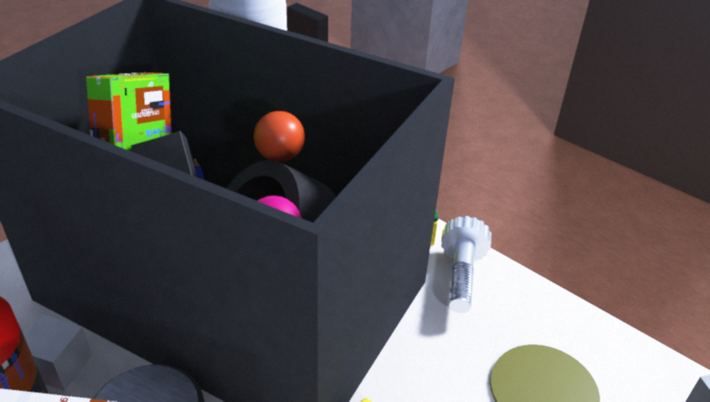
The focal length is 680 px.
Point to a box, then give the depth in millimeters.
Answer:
[129,107], 524 millimeters

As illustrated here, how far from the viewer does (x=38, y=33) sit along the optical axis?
2641mm

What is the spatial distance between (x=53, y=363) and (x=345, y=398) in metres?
0.225

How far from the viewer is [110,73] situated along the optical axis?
23.42 inches

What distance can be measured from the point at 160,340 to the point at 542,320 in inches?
13.14

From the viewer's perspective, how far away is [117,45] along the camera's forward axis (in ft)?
1.943

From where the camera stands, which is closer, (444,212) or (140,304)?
(140,304)

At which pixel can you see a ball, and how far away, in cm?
(279, 136), 51.4 cm

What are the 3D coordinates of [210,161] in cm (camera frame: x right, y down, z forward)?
(-14.7, -4.0, 68.8)

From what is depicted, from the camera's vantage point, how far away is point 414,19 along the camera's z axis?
233.1 cm

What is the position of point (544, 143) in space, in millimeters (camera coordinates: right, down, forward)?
(609, -184, 2172)

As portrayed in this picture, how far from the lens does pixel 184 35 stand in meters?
0.606

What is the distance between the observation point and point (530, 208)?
191.7 centimetres

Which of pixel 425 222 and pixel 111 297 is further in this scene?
pixel 425 222

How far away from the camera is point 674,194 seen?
6.530ft

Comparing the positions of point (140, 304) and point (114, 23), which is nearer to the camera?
point (140, 304)

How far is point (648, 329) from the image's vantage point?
1591mm

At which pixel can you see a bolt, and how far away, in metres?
(464,249), 0.634 metres

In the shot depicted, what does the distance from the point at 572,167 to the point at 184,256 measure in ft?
5.946

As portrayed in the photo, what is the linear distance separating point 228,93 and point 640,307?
1351 millimetres
